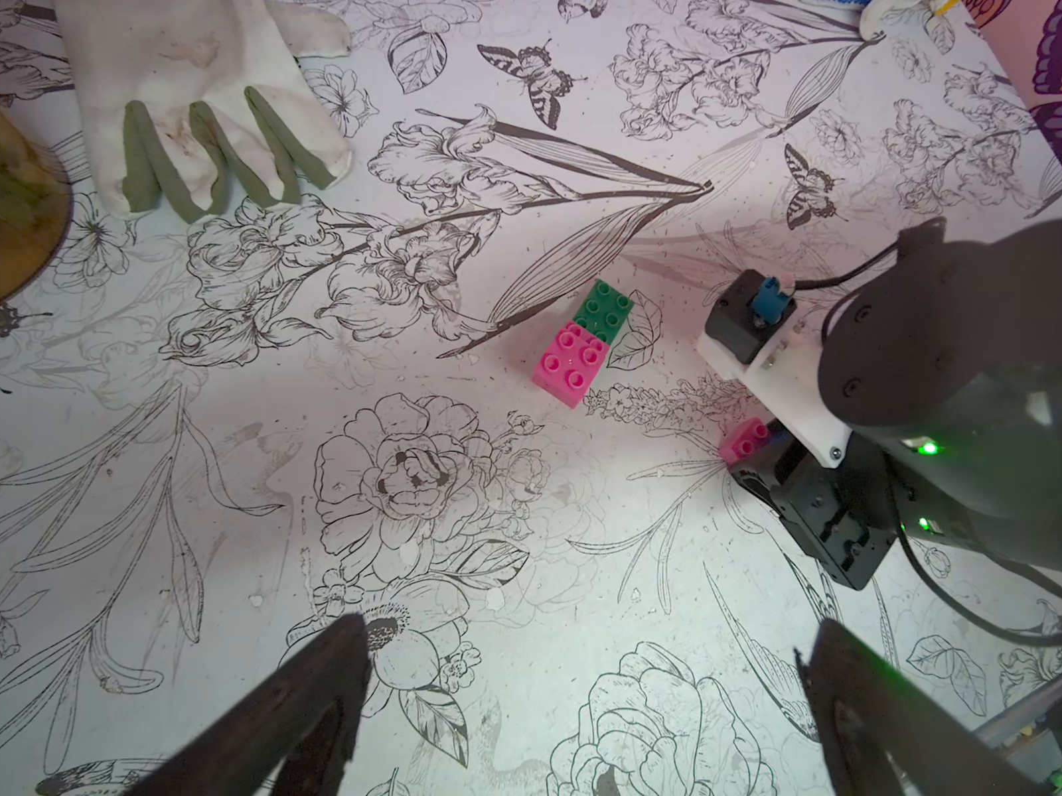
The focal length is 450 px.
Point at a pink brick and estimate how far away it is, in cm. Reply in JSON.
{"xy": [573, 357], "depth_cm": 25.5}
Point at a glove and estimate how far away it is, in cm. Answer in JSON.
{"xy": [197, 101], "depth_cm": 30.2}
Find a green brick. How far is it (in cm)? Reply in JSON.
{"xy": [605, 308], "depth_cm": 31.2}
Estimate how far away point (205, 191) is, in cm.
28.3
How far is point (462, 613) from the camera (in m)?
0.260
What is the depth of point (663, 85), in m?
0.414
